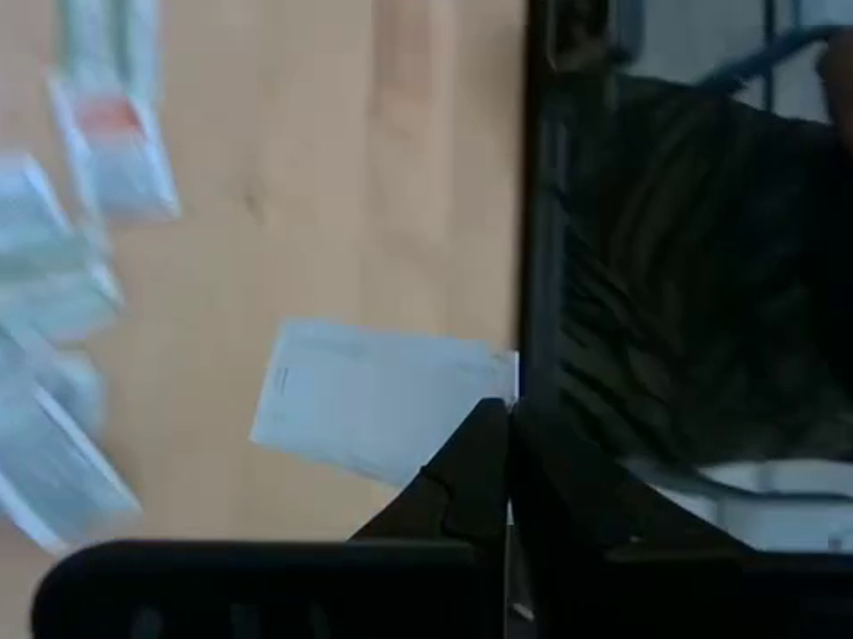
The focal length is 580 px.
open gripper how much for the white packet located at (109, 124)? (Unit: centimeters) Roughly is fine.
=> 3 centimeters
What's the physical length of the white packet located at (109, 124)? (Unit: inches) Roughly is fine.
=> 2 inches
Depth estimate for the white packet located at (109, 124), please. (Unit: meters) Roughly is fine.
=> 0.22 meters
